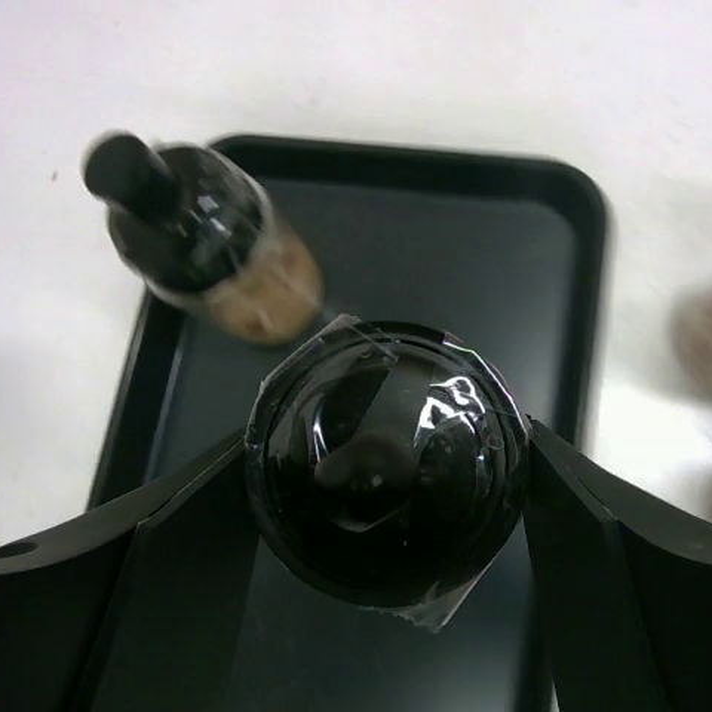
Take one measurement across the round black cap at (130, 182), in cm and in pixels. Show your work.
Real span ≈ 2.2 cm
Edge pixels: (117, 205), (151, 149)
Span in the image = √((151 − 117)² + (205 − 149)²) = 66 px
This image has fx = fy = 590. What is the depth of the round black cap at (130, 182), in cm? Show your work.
Distance = focal length × real span ÷ span in the image = 590 × 2.2 ÷ 66 = 19.7 cm
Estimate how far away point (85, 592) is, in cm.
6.6
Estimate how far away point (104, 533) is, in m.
0.081
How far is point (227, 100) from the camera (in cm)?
36.2
